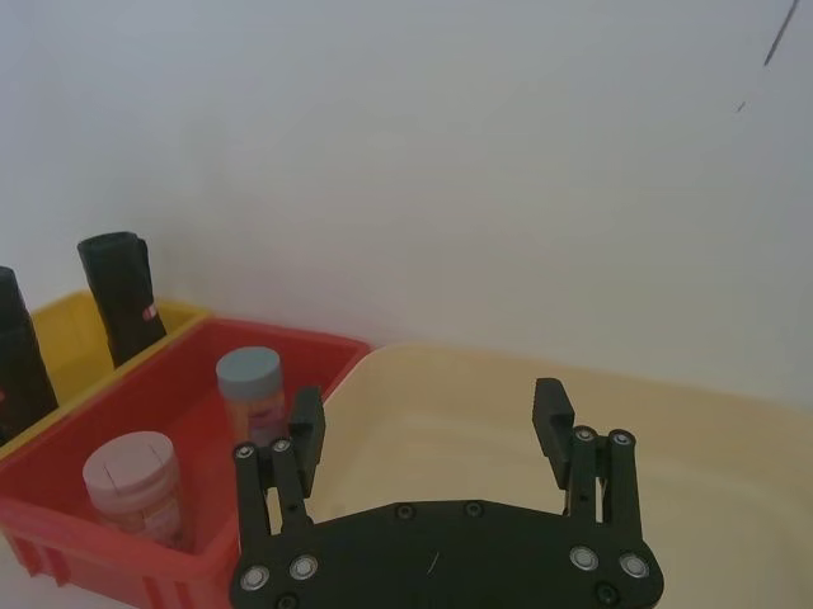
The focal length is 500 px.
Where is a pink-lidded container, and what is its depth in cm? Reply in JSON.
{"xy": [131, 475], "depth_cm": 28.9}
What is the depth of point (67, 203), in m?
0.530
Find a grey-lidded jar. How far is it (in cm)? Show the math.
Location: (249, 371)
Endpoints: (227, 399), (282, 393)
Apparent size = sqrt((282 - 227)^2 + (399 - 393)^2) = 55 px
True size: about 4.2 cm
Distance from the camera = focal length * true size / apparent size = 500 * 4.2 / 55 = 38.2 cm
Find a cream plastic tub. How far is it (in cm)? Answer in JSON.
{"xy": [430, 421], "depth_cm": 44.6}
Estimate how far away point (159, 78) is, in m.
0.429
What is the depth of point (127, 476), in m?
0.288
